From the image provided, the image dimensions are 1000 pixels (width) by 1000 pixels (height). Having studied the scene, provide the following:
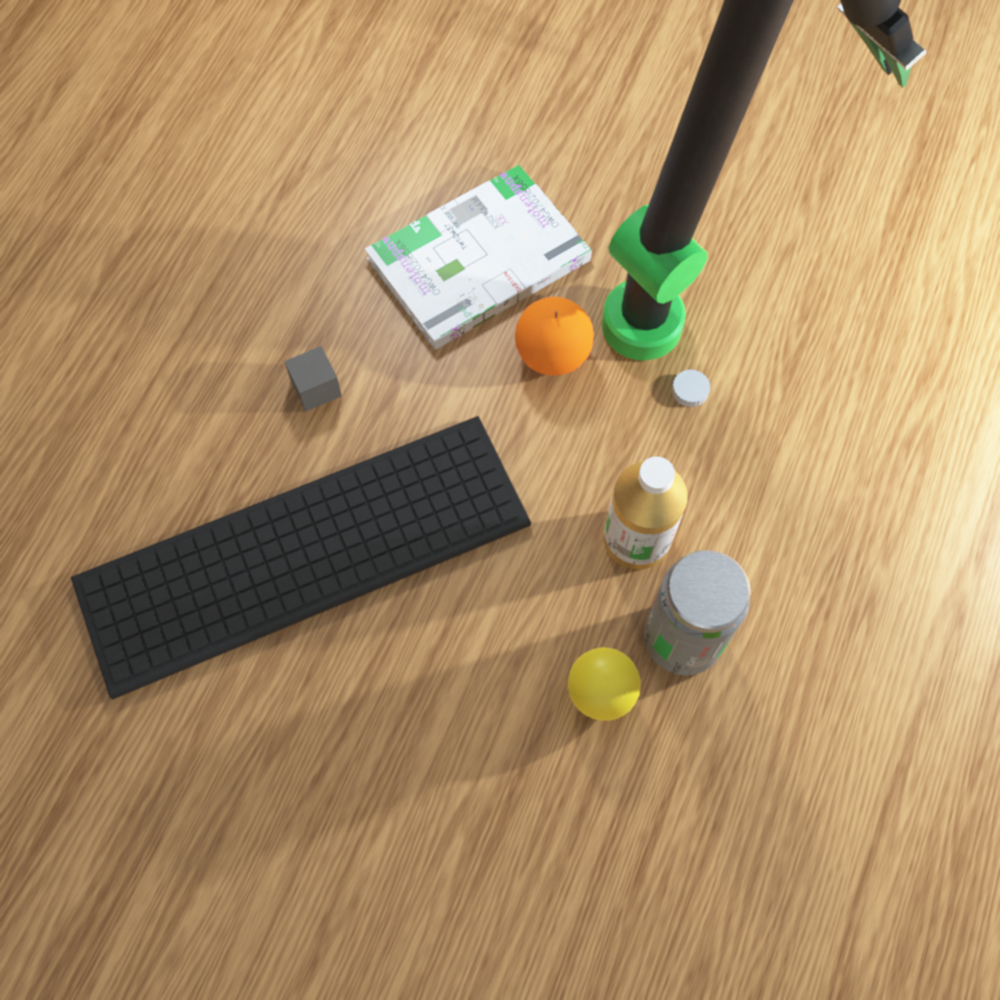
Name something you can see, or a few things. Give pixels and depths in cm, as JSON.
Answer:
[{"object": "jar", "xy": [696, 612], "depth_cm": 99.9}, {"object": "cap", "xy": [690, 388], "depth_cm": 123.9}]

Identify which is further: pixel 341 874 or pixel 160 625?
pixel 160 625

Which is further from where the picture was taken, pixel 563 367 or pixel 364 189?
pixel 364 189

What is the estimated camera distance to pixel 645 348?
1237 millimetres

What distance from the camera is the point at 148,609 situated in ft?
3.73

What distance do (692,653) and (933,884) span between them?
29.8cm

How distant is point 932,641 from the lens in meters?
1.15

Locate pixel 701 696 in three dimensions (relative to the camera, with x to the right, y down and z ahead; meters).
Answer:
(0.191, 0.186, 1.122)

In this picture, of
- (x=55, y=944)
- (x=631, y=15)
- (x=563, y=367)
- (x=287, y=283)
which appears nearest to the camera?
(x=55, y=944)

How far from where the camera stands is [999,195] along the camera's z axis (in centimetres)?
135.3

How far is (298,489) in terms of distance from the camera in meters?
1.19

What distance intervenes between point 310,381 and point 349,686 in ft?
1.03

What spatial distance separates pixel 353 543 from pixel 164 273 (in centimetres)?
39.5

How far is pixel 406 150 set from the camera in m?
1.37

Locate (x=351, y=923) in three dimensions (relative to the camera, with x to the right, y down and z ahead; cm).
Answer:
(-13.0, 37.2, 104.0)

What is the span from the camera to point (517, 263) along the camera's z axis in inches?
50.79

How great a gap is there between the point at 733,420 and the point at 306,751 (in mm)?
547

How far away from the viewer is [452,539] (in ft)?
3.82
